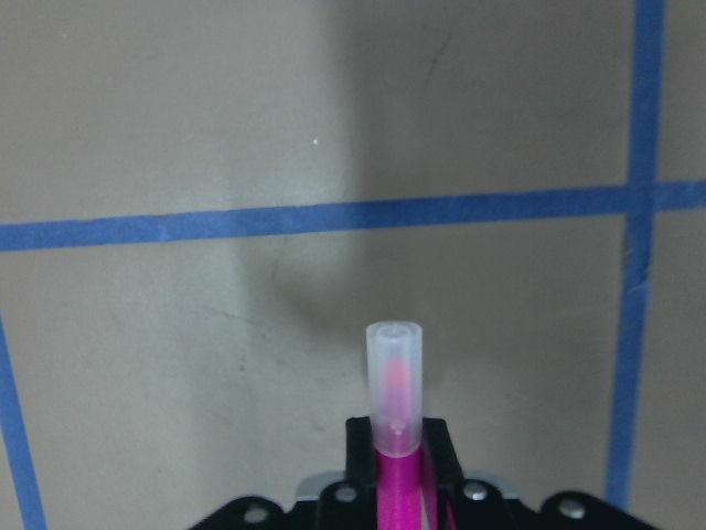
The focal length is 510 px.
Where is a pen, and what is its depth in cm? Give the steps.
Position in the image: (393, 341)
Endpoints: (372, 425), (420, 425)
Apparent size = 420 - 372 = 48 px
Physical size ≈ 1.4 cm
Distance from the camera = focal length · physical size / apparent size = 510 · 1.4 / 48 = 14.9 cm
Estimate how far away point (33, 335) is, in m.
0.202
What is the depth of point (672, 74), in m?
0.182
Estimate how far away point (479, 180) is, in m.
0.191
